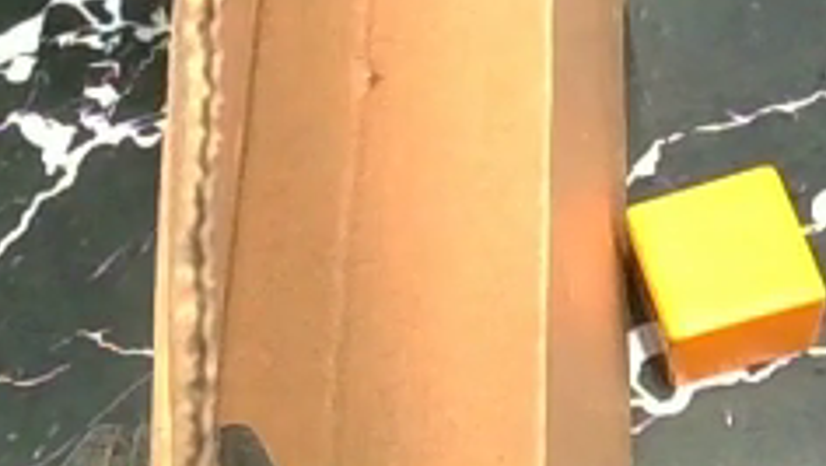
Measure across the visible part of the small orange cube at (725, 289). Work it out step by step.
Actual size ~ 3.8 cm
Edge pixels: (694, 183), (749, 368)
Apparent size = sqrt((749 - 694)**2 + (368 - 183)**2) = 193 px
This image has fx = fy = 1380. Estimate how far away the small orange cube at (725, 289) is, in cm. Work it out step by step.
Distance = focal length * actual size / apparent size = 1380 * 3.8 / 193 = 27.2 cm
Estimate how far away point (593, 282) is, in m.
0.242
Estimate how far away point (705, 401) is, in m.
0.272
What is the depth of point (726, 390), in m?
0.271
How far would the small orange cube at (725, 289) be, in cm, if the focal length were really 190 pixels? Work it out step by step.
Distance = focal length * actual size / apparent size = 190 * 3.8 / 193 = 3.7 cm
